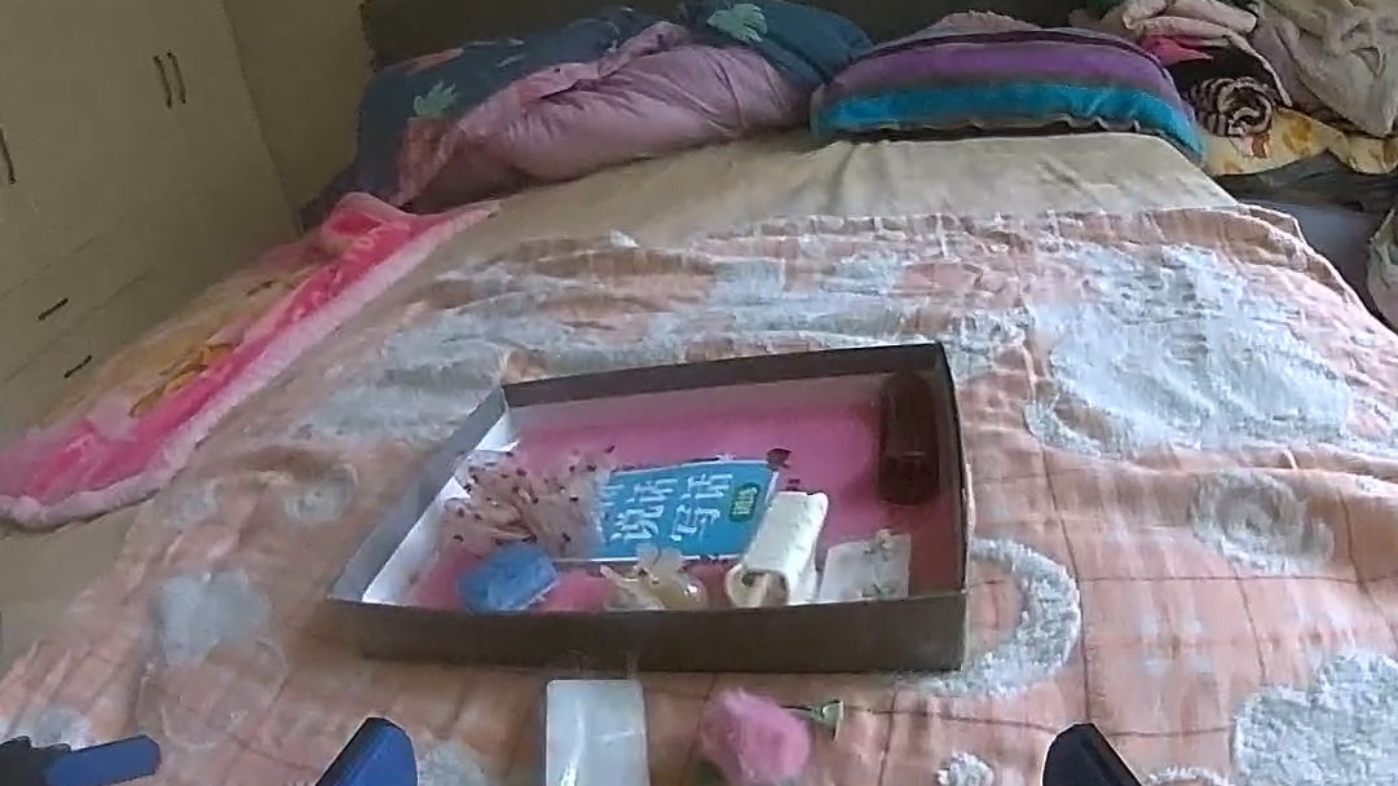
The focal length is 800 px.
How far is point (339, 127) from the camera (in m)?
2.360
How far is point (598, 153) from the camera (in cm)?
133.3
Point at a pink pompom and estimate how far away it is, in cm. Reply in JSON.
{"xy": [753, 741], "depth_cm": 26.7}
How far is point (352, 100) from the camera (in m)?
2.293
